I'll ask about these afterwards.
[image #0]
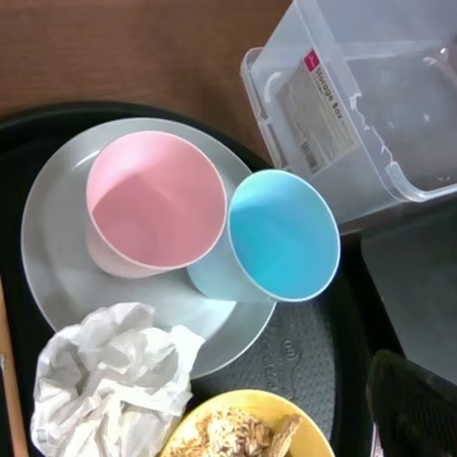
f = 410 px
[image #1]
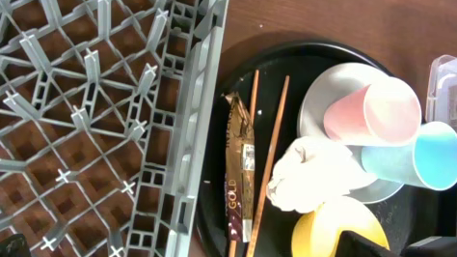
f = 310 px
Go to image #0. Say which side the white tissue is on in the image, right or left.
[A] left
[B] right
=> [A]
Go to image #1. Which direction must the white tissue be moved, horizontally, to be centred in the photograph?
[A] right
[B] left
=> [B]
